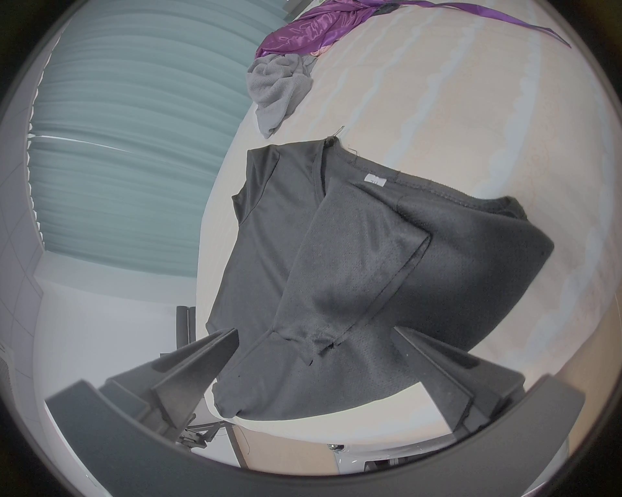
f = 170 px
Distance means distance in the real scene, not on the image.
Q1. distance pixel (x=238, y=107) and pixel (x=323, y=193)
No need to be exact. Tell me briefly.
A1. distance from pixel (x=238, y=107) to pixel (x=323, y=193) is roughly 157 cm

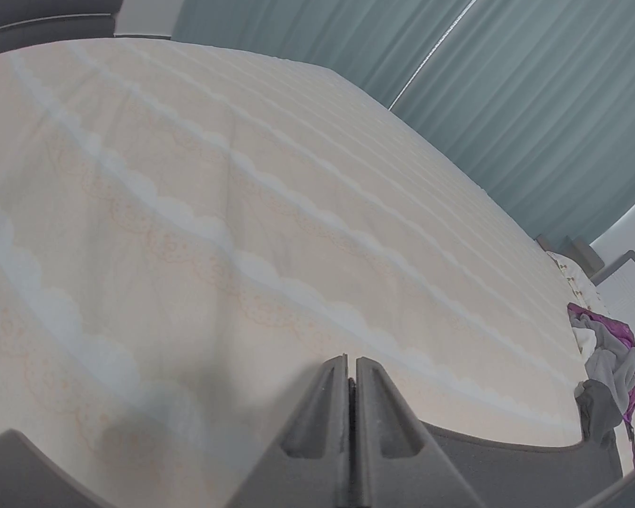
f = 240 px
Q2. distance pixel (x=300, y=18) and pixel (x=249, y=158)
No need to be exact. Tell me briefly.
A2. distance from pixel (x=300, y=18) to pixel (x=249, y=158) is roughly 156 cm

